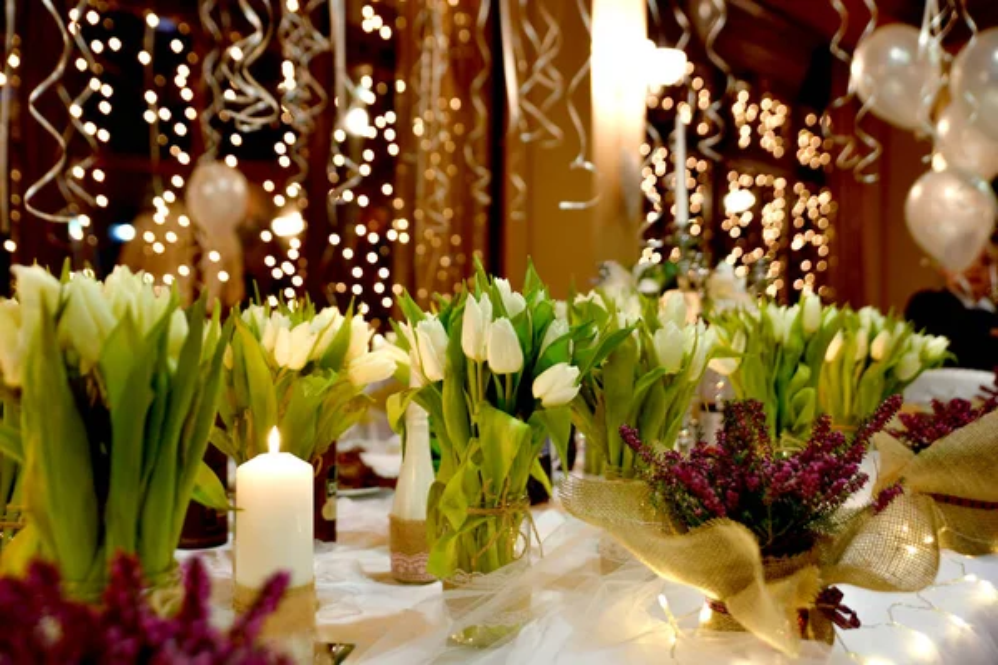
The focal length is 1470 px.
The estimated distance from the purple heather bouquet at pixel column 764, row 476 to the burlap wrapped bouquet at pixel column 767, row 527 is 5 cm.
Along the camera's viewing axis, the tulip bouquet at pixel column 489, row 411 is 140 cm out.
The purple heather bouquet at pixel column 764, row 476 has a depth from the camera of 133 cm.
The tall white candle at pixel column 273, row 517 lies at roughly 134 cm from the camera.
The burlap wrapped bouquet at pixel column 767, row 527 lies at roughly 132 cm from the camera.
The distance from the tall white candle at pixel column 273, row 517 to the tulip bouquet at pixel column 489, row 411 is 23 cm.
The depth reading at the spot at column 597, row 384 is 166 cm.
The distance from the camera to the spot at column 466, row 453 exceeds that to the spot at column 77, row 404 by 26 cm.
